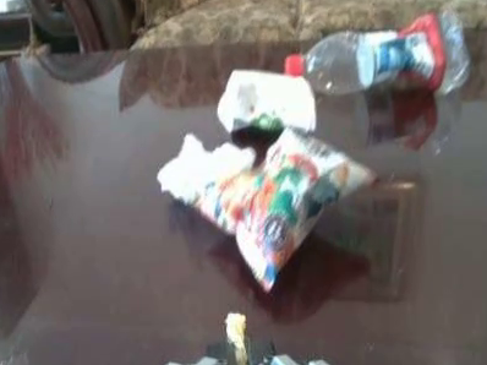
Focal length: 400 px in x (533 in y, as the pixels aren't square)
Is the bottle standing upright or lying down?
The bottle is lying on its side.
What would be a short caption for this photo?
Assorted items on a shiny dark table
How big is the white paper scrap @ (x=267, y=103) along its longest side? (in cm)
Approximately 10.7 centimetres
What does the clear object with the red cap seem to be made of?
Clear plastic
